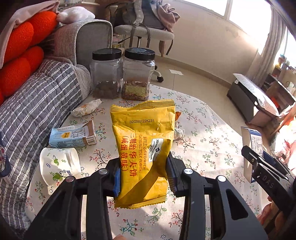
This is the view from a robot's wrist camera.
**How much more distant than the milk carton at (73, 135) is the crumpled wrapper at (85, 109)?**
6.5 cm.

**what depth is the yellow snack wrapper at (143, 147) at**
9.4 cm.

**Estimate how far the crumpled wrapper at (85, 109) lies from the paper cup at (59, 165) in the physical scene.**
17.7 cm.

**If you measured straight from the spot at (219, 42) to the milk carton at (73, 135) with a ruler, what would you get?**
193.5 cm.

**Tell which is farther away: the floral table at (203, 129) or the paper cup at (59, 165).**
The floral table.

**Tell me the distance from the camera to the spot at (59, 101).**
23.8 cm.

